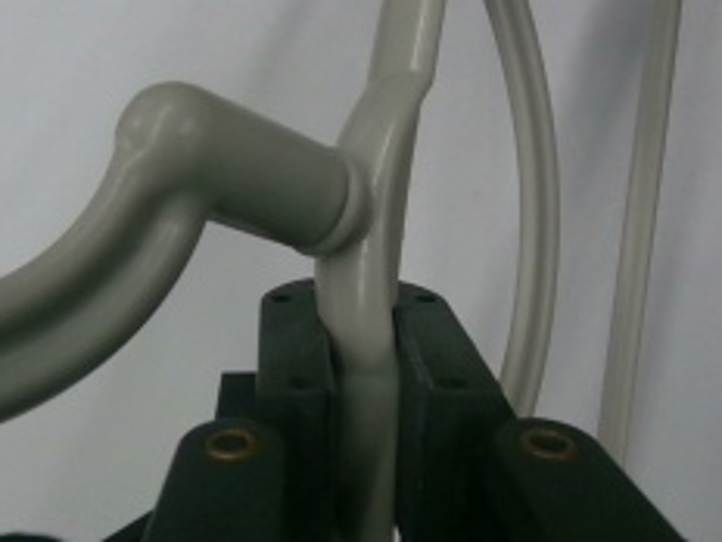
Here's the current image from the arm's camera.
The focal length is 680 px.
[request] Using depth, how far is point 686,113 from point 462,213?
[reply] 8.5 centimetres
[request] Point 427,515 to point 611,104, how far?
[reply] 21.1 centimetres
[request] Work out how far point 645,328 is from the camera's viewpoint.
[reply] 22.4 centimetres
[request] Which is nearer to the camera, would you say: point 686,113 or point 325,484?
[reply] point 325,484
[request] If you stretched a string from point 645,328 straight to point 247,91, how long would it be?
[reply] 17.0 centimetres
